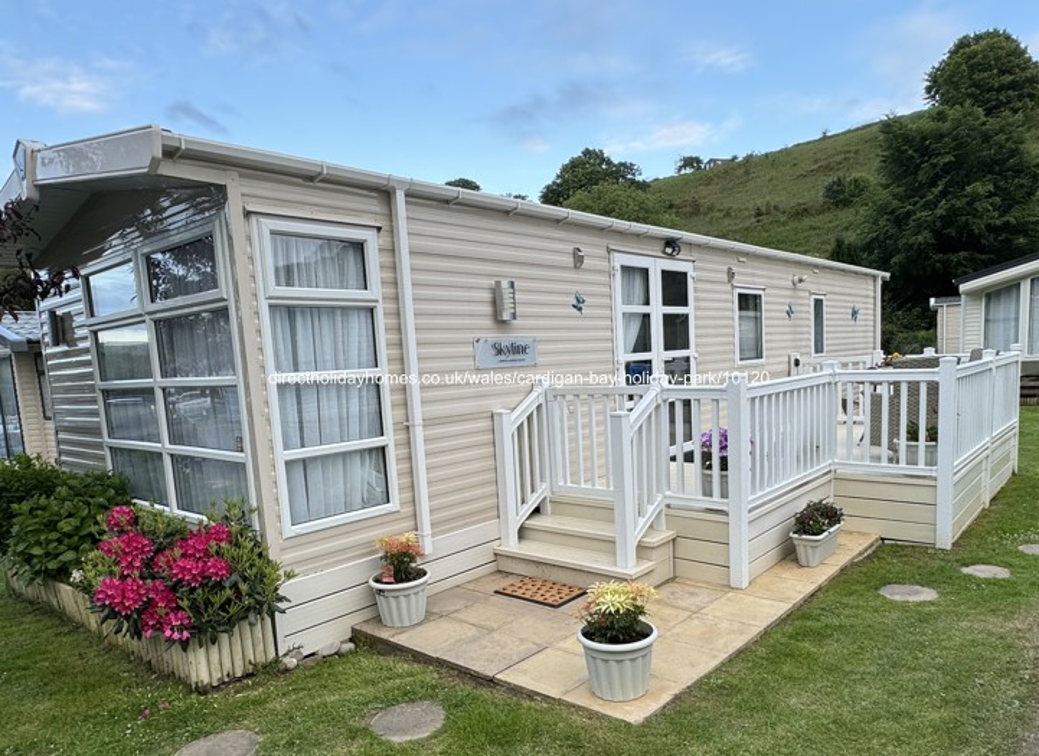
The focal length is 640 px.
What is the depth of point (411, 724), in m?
2.850
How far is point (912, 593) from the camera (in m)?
4.039
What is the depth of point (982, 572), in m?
4.305
